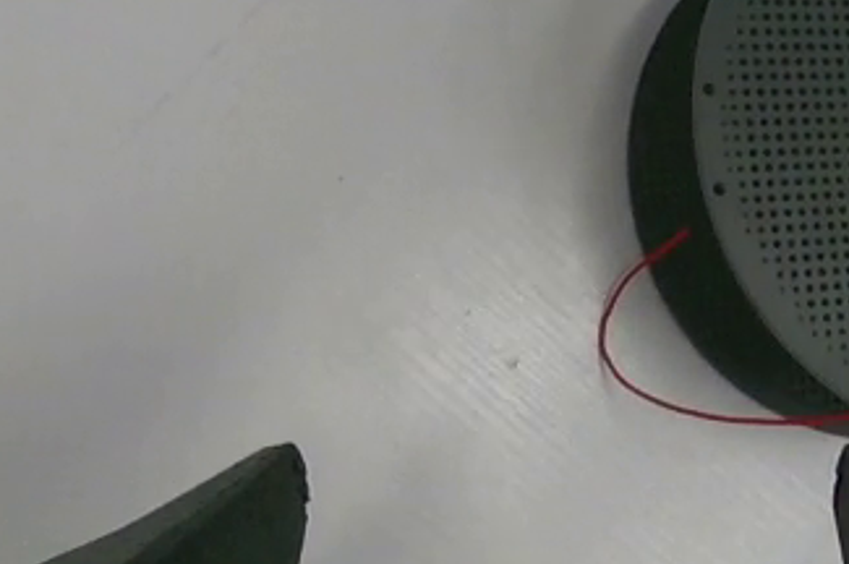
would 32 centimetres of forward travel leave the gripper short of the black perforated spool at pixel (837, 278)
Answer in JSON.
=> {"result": false}
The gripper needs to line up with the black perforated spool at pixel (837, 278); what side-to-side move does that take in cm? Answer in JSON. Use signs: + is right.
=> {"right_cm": 7.9}
